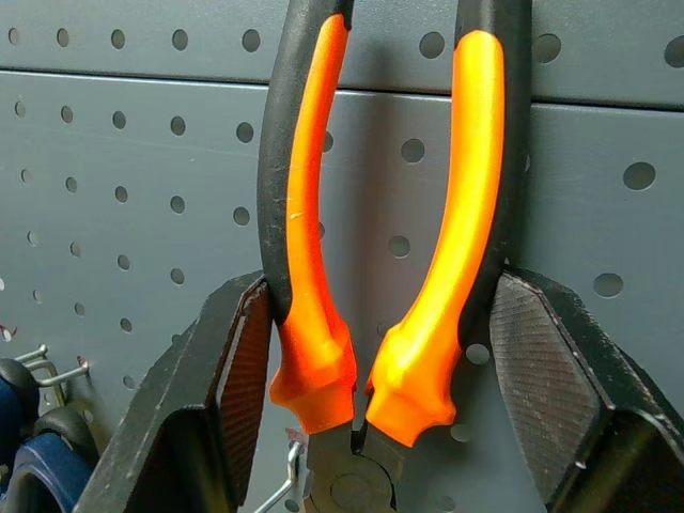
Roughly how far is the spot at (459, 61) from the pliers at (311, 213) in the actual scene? Best guess: 41 mm.
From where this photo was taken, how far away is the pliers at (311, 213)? It's about 84 mm away.
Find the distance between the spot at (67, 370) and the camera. Roughly 174 mm from the viewpoint.
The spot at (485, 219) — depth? Estimated at 80 mm.
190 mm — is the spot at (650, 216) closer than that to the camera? Yes
